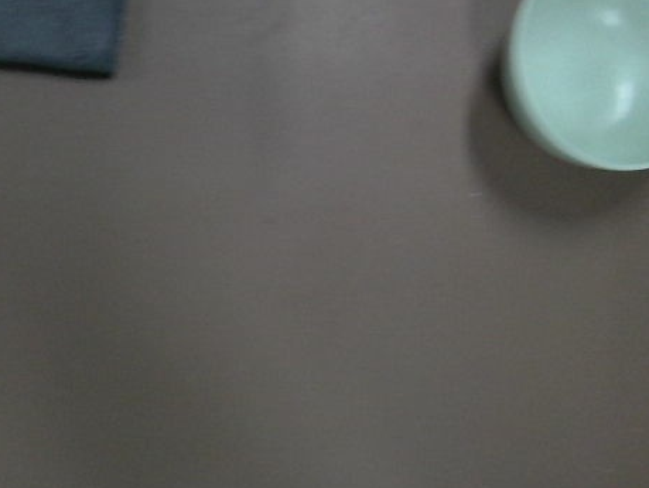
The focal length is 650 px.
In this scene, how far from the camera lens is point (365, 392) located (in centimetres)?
41.7

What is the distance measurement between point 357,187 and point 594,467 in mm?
239

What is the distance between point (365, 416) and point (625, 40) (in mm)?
294

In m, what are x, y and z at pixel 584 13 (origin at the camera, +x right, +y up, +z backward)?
(0.166, 0.147, -0.432)

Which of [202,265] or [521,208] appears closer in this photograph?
[202,265]

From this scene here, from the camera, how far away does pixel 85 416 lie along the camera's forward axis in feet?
1.285

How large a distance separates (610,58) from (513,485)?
0.928 ft

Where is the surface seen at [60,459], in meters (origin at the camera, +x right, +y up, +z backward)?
(-0.162, -0.132, -0.389)

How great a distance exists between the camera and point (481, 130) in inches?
17.07

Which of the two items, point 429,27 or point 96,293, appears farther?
point 429,27

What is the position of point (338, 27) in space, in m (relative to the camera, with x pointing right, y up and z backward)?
(0.009, 0.139, -0.424)

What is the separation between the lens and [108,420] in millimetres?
394

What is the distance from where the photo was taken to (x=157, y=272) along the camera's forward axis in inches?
15.81

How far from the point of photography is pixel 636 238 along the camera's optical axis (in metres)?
0.446

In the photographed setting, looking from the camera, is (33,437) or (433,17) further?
(433,17)

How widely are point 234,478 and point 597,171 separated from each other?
30.7cm

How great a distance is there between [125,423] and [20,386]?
0.067 m

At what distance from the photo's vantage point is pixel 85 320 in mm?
394

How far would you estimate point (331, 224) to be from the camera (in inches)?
16.46

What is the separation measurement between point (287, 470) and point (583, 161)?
10.16 inches

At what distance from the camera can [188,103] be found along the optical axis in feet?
1.341
